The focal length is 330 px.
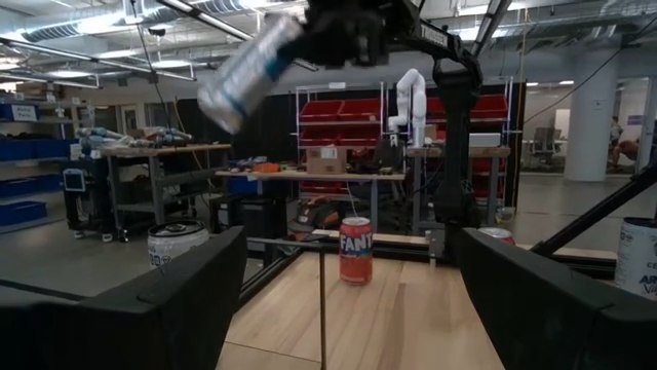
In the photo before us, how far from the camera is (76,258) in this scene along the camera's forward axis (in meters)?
3.01

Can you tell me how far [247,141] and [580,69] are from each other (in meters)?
4.70

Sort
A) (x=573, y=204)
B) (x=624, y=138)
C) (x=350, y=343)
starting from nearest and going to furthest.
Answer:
(x=350, y=343)
(x=573, y=204)
(x=624, y=138)

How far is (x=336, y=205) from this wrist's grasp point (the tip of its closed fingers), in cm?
265.5

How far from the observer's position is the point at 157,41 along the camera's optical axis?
487.5 cm

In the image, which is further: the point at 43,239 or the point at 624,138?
the point at 624,138

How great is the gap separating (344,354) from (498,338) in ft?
1.32

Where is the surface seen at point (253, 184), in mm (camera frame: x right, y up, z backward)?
(-844, 39, -3623)

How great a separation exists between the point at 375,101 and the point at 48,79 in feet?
15.36

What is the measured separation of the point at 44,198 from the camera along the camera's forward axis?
13.925ft

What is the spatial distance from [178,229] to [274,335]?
0.25 meters

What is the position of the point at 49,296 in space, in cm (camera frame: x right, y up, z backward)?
(-199.8, -77.1, -234.1)

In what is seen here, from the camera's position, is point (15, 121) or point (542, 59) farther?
point (542, 59)

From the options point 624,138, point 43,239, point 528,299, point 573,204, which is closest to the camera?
point 528,299

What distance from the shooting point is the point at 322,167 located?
285.4 centimetres

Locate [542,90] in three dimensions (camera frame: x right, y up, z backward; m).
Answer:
(3.013, 1.379, -4.682)

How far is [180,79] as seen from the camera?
5.09 m

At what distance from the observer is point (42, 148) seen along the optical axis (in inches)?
153.96

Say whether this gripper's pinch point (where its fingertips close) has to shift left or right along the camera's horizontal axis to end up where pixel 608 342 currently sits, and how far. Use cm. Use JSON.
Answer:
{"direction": "right", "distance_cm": 3.9}

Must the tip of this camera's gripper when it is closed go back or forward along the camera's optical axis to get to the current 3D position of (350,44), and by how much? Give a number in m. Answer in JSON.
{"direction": "forward", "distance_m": 0.267}

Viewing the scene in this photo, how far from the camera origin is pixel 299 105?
14.322ft

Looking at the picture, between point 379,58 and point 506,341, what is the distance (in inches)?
13.43

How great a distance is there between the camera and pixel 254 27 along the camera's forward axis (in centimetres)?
454.1

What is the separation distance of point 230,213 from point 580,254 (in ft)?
8.94

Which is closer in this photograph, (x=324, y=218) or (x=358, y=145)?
(x=324, y=218)

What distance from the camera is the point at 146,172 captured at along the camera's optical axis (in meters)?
3.51

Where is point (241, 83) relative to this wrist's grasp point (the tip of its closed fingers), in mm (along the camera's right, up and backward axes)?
(-100, 125, -226)
